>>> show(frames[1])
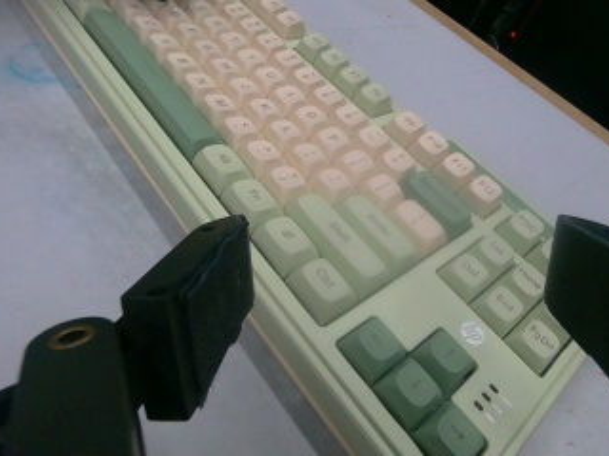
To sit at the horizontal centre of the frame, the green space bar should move right.
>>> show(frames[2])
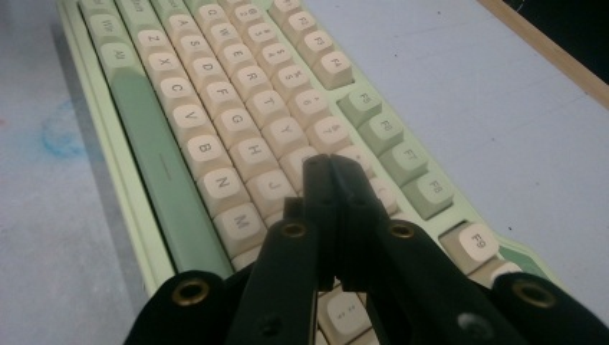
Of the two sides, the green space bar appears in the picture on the left.
